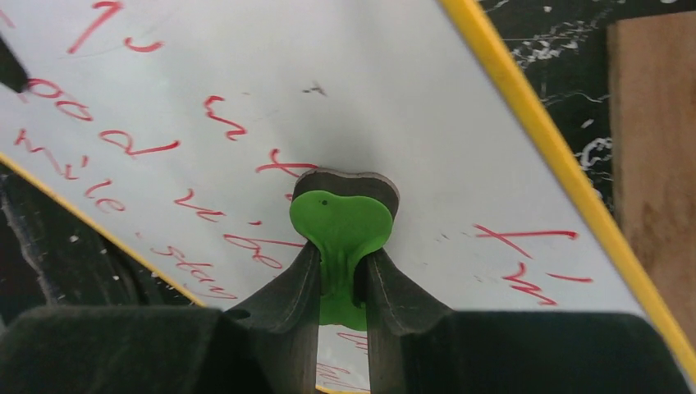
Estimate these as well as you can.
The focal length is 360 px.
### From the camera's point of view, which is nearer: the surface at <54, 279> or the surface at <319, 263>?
Going with the surface at <319, 263>.

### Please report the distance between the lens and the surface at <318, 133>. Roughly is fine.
Its depth is about 5 inches.

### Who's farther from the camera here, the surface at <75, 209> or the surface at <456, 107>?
The surface at <75, 209>, it's more distant.

